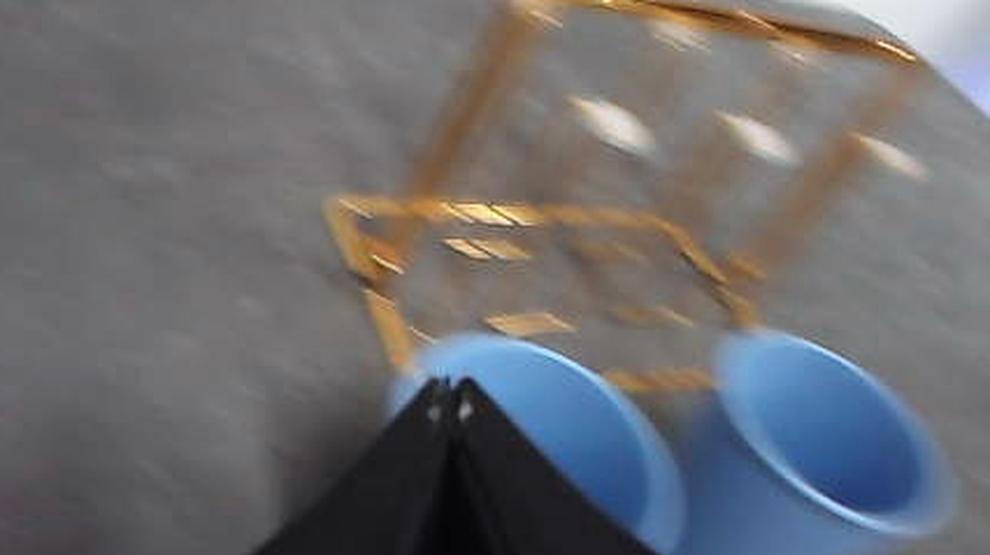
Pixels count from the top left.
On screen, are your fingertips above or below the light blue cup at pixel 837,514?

above

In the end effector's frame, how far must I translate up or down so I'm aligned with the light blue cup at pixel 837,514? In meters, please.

0.134 m down

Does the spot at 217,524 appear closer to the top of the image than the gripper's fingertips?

no

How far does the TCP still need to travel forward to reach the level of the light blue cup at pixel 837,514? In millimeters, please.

158 mm

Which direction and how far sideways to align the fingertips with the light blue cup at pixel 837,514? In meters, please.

0.120 m right

